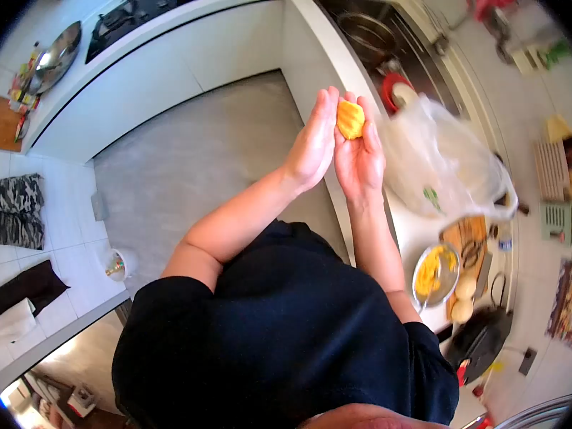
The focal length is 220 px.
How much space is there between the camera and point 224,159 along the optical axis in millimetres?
1310

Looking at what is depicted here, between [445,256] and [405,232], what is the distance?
6.93 inches

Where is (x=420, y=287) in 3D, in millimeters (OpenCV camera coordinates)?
(405, 216, 544)

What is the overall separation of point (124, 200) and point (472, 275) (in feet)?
6.61

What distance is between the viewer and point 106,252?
1127mm

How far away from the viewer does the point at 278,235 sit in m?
0.38

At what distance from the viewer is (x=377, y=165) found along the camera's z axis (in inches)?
10.88

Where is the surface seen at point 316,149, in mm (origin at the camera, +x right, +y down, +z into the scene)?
(32, -69, 224)

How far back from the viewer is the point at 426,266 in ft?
1.70

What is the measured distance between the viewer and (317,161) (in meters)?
0.23

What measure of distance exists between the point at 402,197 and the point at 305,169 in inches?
14.60

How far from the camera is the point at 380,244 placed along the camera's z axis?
31.8cm

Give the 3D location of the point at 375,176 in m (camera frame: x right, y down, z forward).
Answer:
(0.121, -0.053, 0.278)

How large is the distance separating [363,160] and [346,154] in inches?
1.14

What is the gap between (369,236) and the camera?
32.1 centimetres

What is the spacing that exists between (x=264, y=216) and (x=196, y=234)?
11.2 cm

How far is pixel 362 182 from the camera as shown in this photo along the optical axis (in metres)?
0.29
